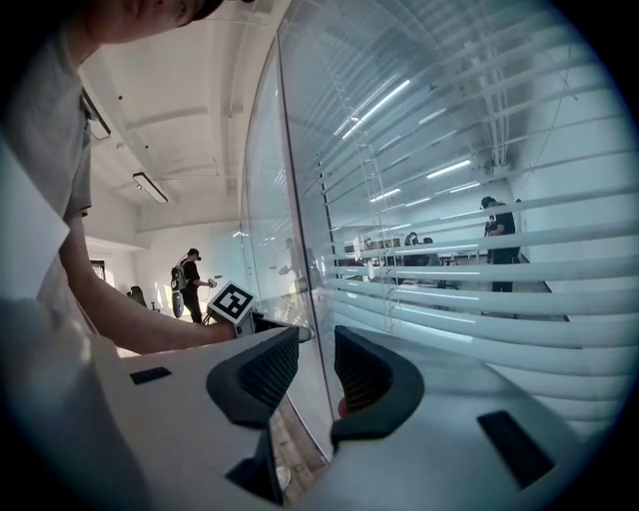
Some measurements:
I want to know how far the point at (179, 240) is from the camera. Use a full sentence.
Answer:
The range from the camera to the point at (179, 240) is 10.8 ft.
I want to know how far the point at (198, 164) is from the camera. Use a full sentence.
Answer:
The range from the camera to the point at (198, 164) is 8.2 ft.
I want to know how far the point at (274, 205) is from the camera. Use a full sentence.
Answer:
The range from the camera to the point at (274, 205) is 1.5 ft.
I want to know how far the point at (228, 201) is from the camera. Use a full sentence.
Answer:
The range from the camera to the point at (228, 201) is 13.1 ft.
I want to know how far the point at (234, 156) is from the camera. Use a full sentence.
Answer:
The range from the camera to the point at (234, 156) is 8.9 ft.
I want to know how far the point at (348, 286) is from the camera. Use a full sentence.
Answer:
The range from the camera to the point at (348, 286) is 0.7 ft.
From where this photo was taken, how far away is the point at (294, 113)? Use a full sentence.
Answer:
Seen from the camera, the point at (294, 113) lies at a depth of 0.9 ft.
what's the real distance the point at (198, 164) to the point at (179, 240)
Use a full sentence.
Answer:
The point at (179, 240) lies at a distance from the point at (198, 164) of about 7.0 ft.
